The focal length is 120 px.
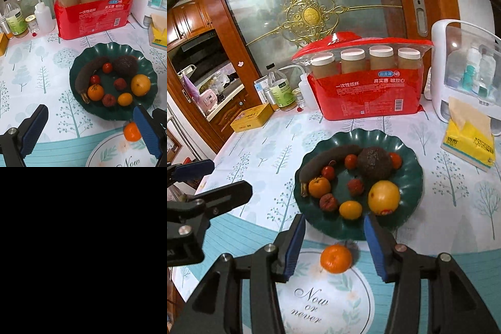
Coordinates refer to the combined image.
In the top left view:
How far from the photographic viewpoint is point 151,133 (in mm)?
74

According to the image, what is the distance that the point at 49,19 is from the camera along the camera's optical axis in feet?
1.341

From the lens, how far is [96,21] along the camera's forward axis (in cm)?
36.5

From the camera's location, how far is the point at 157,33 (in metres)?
0.346

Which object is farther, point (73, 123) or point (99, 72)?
point (99, 72)

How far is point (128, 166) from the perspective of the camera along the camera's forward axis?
0.219 metres

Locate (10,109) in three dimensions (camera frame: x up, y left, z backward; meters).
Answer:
(-0.080, 0.212, -0.302)

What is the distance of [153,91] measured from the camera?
281mm

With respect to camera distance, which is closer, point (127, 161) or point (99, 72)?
point (127, 161)

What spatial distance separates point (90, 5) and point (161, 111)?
1.062 feet

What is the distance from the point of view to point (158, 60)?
35.1cm

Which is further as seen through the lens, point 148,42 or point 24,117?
point 148,42

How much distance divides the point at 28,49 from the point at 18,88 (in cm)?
16.0

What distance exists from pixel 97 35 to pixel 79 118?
0.302 metres

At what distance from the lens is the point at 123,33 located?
0.422 m

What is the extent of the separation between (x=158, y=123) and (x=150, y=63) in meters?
0.289

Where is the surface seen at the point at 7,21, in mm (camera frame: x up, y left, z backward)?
(236, 307, -371)
